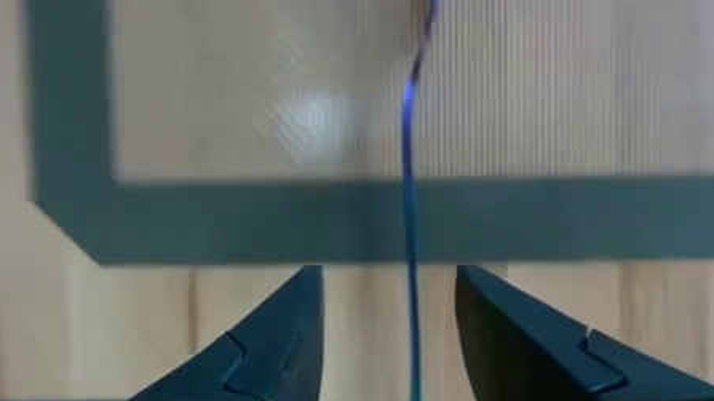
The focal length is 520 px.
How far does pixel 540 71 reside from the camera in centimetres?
15.1

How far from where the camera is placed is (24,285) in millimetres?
159

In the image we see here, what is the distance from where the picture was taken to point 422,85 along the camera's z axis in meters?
0.152

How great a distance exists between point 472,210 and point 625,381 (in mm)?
93

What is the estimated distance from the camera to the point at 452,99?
0.152 meters

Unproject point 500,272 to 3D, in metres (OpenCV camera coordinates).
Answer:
(0.042, 0.021, 0.153)

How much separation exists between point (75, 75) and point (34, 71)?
0.013 m

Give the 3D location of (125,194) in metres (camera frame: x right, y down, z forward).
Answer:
(-0.070, -0.002, 0.156)

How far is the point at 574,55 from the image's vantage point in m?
0.151

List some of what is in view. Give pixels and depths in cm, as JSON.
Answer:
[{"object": "thin blue fork", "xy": [408, 160], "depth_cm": 15.3}]

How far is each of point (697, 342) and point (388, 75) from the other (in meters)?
0.120

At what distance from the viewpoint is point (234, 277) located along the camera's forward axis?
0.513 ft

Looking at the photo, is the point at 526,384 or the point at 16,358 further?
the point at 16,358

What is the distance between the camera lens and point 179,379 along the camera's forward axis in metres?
0.061

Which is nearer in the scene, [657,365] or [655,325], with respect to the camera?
[657,365]

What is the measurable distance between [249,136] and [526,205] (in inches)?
3.31

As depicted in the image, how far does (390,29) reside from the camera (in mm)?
152
